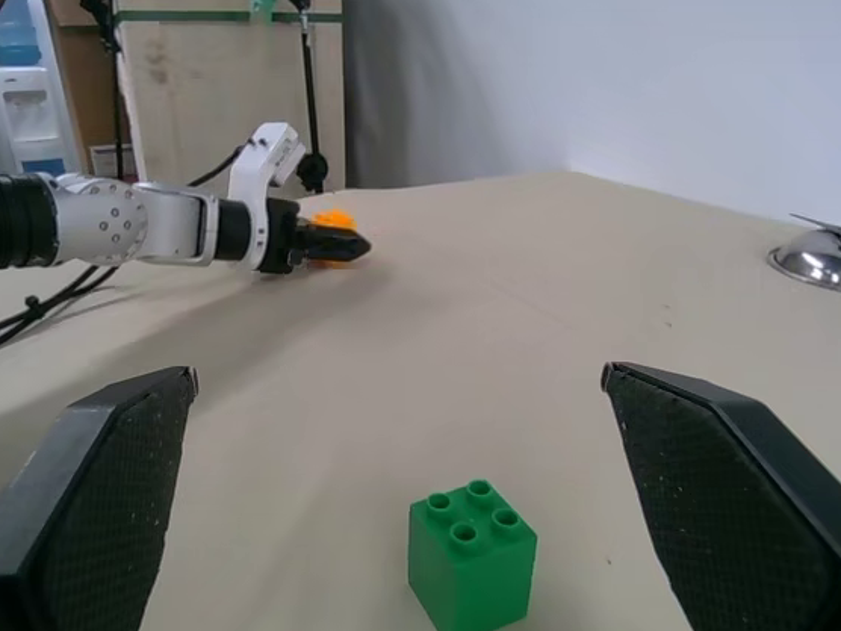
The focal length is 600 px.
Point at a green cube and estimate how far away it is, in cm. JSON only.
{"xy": [474, 562], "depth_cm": 17.5}
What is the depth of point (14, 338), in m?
0.410
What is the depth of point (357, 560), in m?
0.227
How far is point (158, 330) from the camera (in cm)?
41.6
